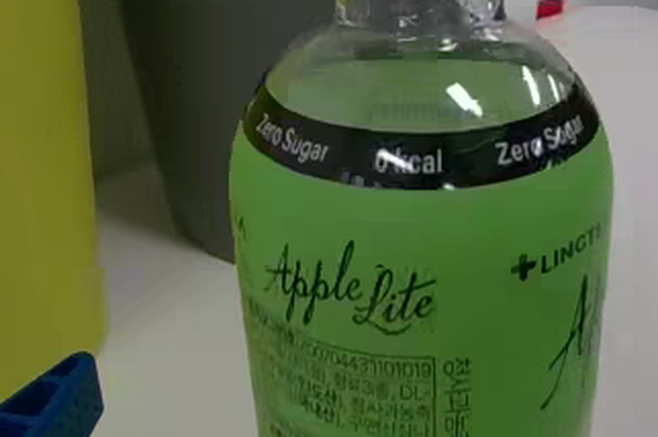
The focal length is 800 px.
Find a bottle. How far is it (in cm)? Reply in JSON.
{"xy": [424, 225], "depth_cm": 10.5}
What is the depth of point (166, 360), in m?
0.32
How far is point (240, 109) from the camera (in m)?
0.34
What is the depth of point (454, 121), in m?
0.11
